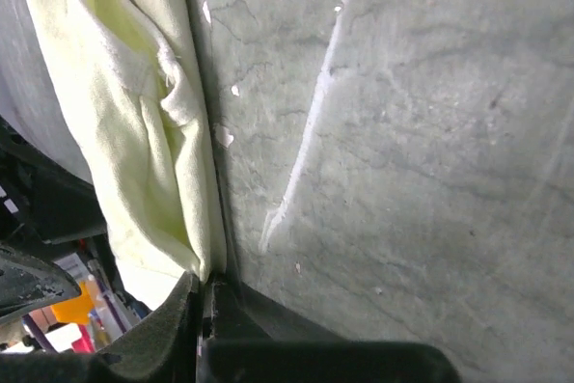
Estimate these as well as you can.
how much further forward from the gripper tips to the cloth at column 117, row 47 About 1.3 cm along the axis.
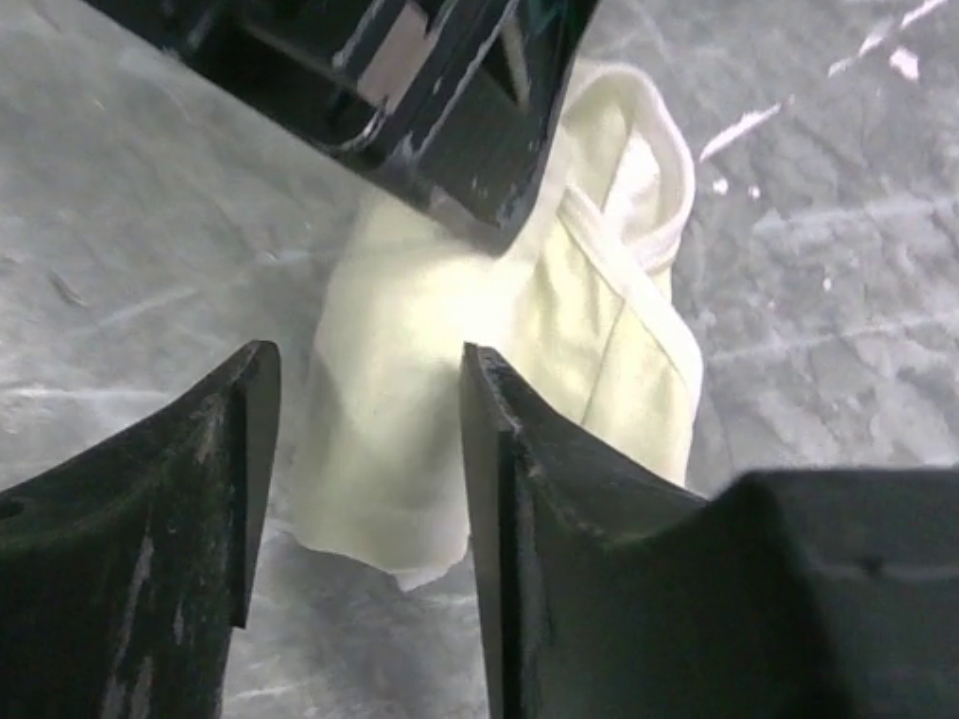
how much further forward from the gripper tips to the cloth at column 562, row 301 About 2.4 cm along the axis.
